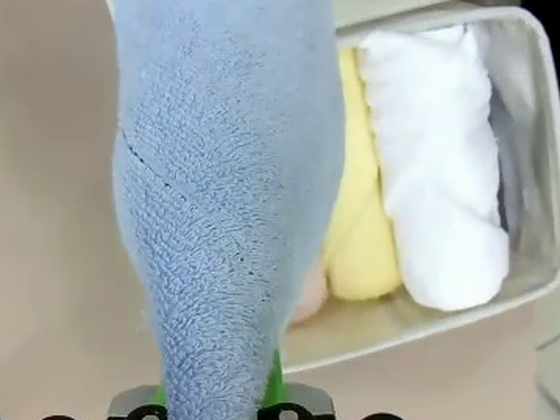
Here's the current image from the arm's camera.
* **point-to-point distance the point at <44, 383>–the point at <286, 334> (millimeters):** 273
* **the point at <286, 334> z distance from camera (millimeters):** 449
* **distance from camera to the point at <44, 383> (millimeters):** 534
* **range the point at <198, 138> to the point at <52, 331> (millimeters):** 473
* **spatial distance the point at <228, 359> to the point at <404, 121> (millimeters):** 295
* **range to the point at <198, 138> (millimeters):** 116
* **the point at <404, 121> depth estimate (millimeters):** 371
